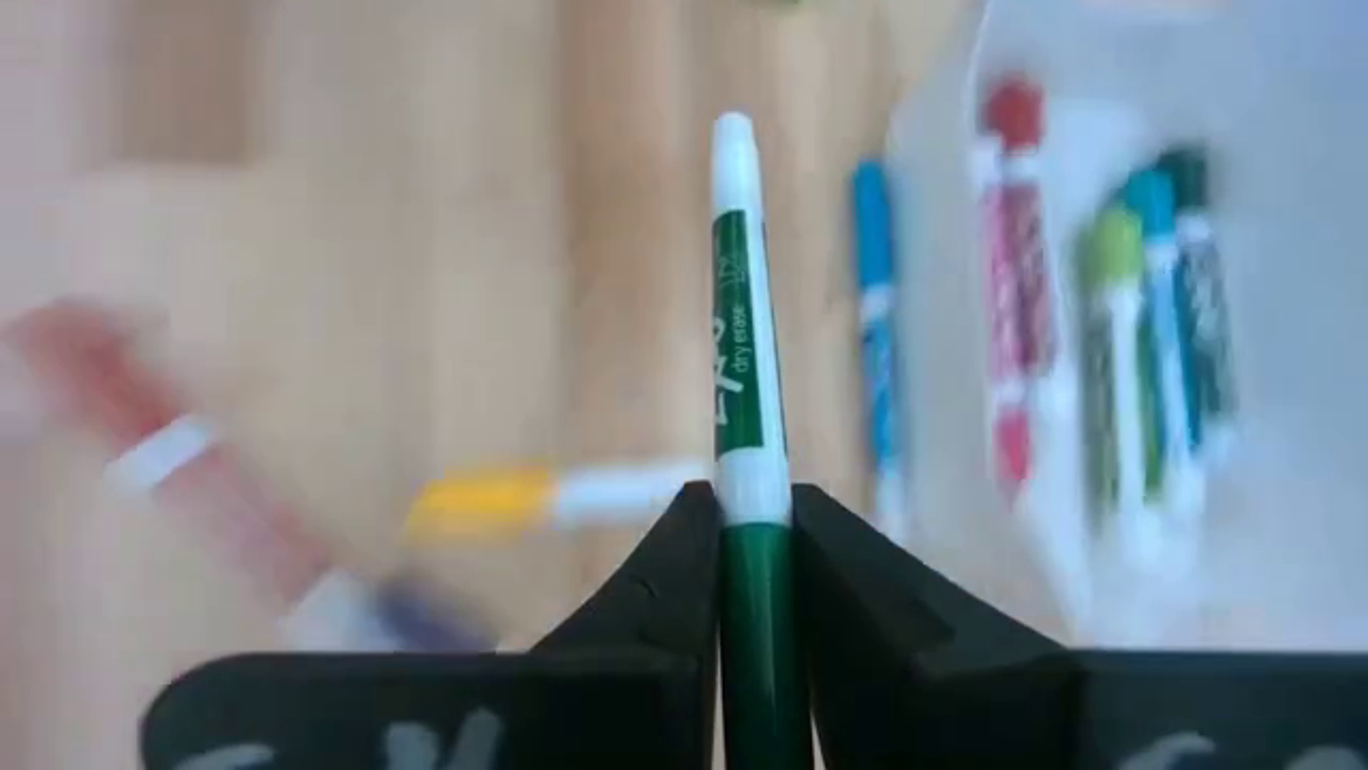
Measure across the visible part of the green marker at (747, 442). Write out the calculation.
True size ≈ 1.0 cm
Edges: (715, 444), (785, 440)
Size in pixels = sqrt((785 - 715)^2 + (444 - 440)^2) = 70 px
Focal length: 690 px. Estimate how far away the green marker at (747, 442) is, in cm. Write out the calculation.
Distance = focal length * true size / size in pixels = 690 * 1.0 / 70 = 9.9 cm
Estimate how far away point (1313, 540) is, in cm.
21.6
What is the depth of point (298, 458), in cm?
20.3
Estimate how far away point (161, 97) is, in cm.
21.2
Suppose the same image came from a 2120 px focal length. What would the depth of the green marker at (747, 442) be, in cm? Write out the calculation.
Distance = focal length * true size / size in pixels = 2120 * 1.0 / 70 = 30.3 cm
